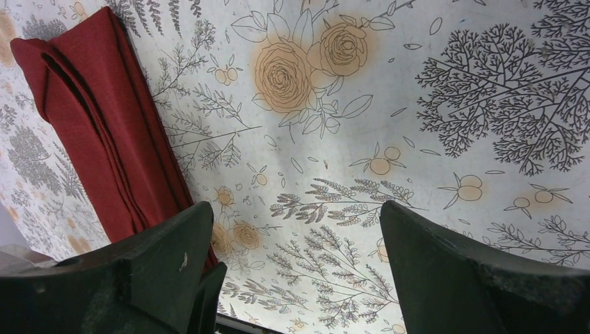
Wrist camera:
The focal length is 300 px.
### Sideways adjustment for the cloth at column 83, row 73?
left 18.5 cm

### How far forward along the approach axis does the cloth at column 83, row 73 sit relative to the gripper's fingertips?
14.7 cm

